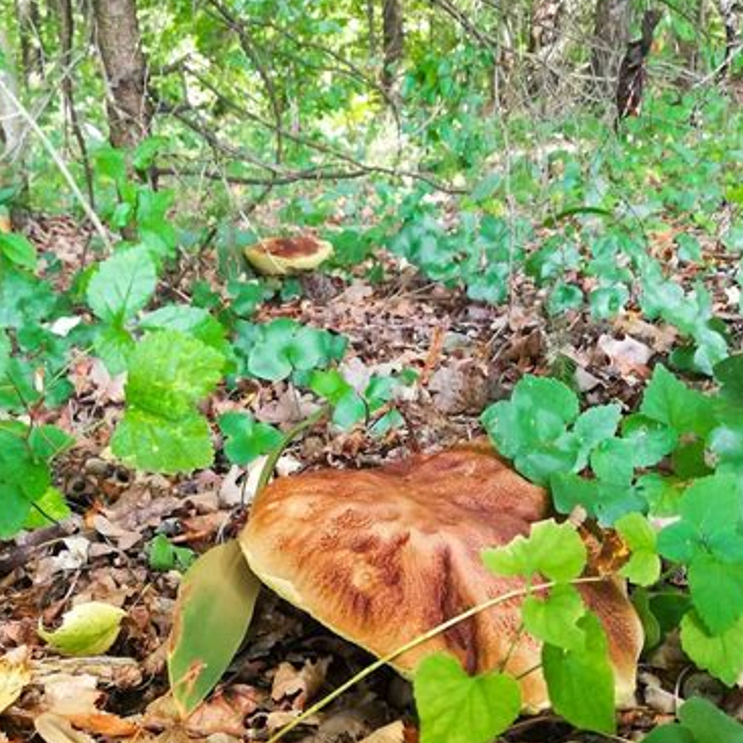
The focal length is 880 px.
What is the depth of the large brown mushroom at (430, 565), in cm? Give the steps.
Endpoints: (268, 482), (632, 702)
Real size ≈ 17.6 cm
Apparent size = sqrt((632 - 268)^2 + (702 - 482)^2) = 425 px
Distance = focal length * real size / apparent size = 880 * 17.6 / 425 = 36.4 cm
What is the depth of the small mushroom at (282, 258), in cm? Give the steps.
Endpoints: (246, 260), (333, 251)
Real size ≈ 9.4 cm
Apparent size = sqrt((333 - 246)^2 + (260 - 251)^2) = 87 px
Distance = focal length * real size / apparent size = 880 * 9.4 / 87 = 95.1 cm
